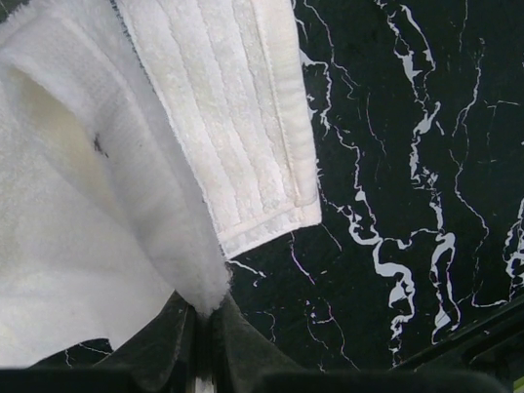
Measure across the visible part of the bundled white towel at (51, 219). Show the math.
Physical size ≈ 17.5 cm
Opposite edges: (1, 25), (83, 340)
Size in pixels = √((83 − 1)² + (340 − 25)²) = 325 px
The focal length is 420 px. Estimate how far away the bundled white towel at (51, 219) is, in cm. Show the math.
Depth = focal length × physical size / size in pixels = 420 × 17.5 / 325 = 22.6 cm
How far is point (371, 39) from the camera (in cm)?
22.3
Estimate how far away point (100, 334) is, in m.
0.260
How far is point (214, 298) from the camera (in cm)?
11.6
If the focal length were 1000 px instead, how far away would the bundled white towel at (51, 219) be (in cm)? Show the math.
Depth = focal length × physical size / size in pixels = 1000 × 17.5 / 325 = 53.8 cm
